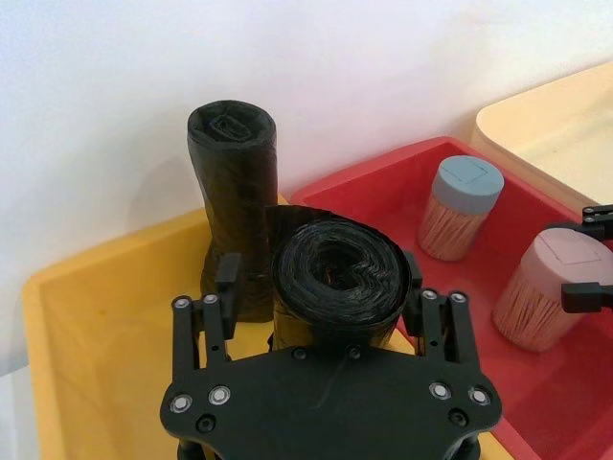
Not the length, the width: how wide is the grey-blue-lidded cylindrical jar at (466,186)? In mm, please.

roughly 46 millimetres

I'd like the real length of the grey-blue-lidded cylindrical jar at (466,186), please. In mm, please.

I'd guess 91 millimetres.

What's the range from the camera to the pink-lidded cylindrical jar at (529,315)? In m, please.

0.255 metres.

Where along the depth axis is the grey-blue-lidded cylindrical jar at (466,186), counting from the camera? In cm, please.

The camera is 28.7 centimetres from the grey-blue-lidded cylindrical jar at (466,186).

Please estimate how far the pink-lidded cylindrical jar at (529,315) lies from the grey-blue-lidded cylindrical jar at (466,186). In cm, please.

Roughly 10.2 centimetres.

